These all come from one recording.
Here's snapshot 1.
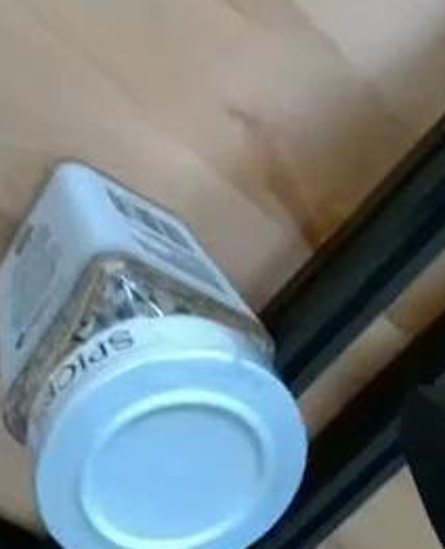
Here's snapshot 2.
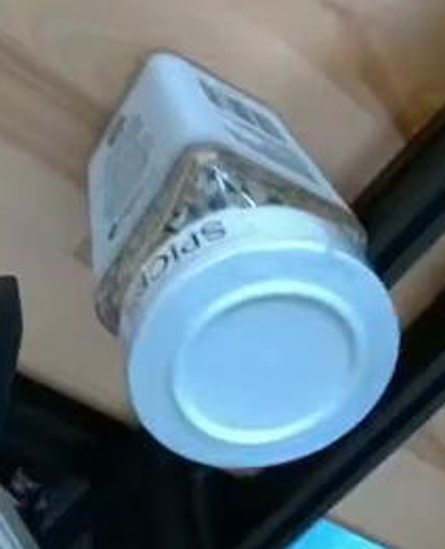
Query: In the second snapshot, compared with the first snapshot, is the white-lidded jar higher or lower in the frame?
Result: Higher
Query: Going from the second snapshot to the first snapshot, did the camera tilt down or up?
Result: Up
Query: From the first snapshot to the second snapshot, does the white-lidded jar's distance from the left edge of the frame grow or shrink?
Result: Grow
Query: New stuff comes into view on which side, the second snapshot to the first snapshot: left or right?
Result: Right
